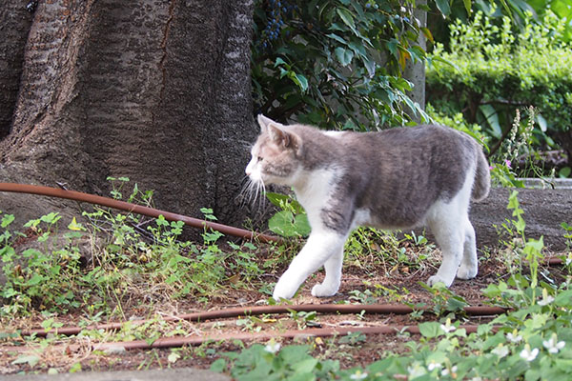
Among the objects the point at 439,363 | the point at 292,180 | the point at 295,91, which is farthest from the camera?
the point at 295,91

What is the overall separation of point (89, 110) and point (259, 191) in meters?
1.15

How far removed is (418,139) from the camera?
3531mm

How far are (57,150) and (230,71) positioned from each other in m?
1.11

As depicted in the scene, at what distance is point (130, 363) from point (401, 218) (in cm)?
154

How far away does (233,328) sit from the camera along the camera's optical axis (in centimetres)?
291

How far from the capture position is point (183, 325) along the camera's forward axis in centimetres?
293

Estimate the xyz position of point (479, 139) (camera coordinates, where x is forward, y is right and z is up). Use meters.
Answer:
(5.28, 1.48, 0.39)

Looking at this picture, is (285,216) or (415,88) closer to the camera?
(285,216)

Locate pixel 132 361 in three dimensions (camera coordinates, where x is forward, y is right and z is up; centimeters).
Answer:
(253, -56, -63)

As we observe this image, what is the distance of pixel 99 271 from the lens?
3.32m

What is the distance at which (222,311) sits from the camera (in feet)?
9.82

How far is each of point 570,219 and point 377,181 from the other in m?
1.83

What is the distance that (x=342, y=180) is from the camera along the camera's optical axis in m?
3.21

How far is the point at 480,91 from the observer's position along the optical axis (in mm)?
9211

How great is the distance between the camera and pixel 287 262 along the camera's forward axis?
3.91 m

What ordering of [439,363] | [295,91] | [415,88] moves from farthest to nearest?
[415,88] > [295,91] > [439,363]

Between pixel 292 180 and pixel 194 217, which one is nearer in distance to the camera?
pixel 292 180

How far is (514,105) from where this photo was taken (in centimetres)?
938

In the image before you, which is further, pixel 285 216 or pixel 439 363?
pixel 285 216

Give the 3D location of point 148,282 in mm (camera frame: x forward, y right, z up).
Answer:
(3395, -679, -454)

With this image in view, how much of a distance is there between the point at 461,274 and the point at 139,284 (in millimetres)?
1770

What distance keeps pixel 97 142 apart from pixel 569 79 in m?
7.02
